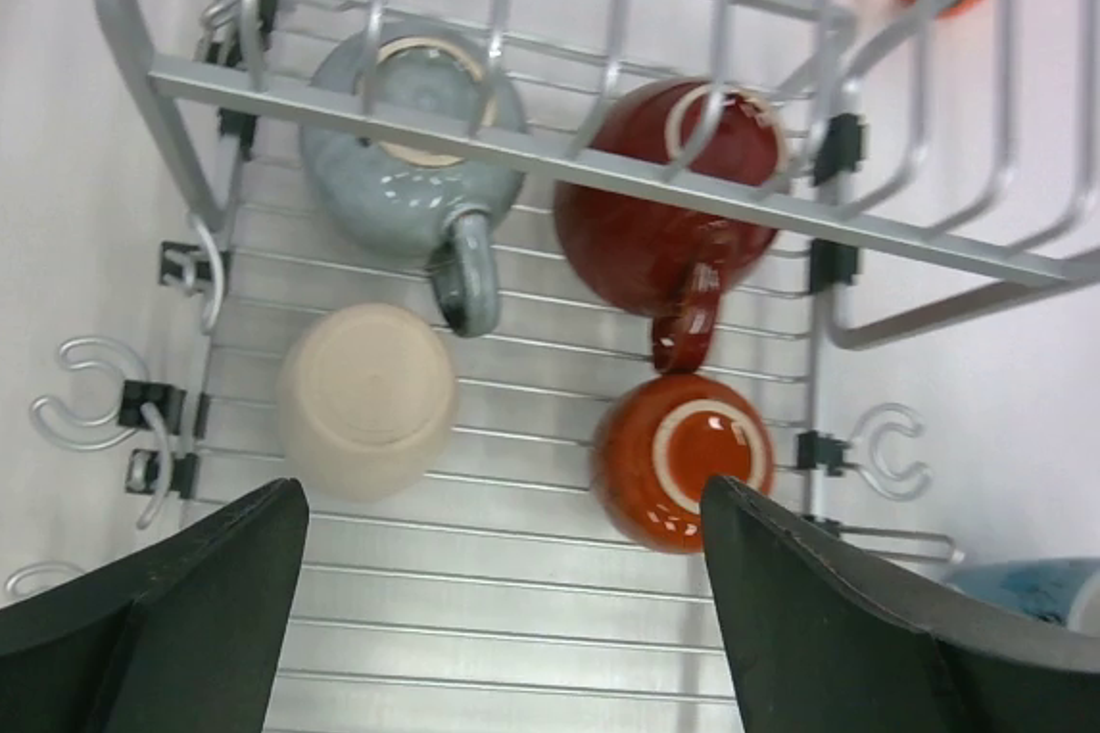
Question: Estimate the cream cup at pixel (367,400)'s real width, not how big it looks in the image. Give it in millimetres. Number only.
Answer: 59

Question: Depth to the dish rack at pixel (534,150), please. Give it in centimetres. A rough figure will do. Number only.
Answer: 21

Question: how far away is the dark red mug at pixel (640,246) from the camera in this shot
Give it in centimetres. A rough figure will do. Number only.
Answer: 33

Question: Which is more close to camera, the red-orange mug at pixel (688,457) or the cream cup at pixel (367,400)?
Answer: cream cup

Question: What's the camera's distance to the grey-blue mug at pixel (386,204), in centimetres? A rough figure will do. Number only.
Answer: 29

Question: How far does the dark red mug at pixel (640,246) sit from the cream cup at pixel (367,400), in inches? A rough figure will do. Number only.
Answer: 6

